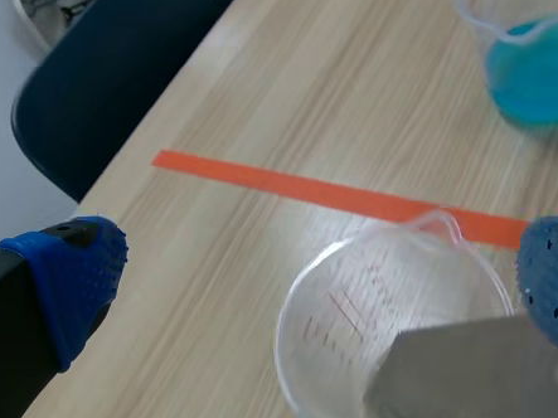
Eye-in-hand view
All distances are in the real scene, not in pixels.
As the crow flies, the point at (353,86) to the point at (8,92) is 148.5 centimeters.
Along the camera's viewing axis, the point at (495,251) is 27.9 centimeters out.
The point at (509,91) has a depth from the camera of 30.1 centimeters.
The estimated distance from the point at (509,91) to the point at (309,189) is 15.1 centimeters.
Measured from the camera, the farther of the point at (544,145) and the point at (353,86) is the point at (353,86).
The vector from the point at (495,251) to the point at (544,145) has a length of 7.9 centimeters.
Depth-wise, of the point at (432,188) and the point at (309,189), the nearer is the point at (432,188).
